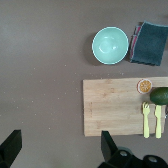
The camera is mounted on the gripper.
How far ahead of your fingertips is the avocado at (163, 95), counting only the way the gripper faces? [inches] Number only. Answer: 11.6
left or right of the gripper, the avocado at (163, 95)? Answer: right
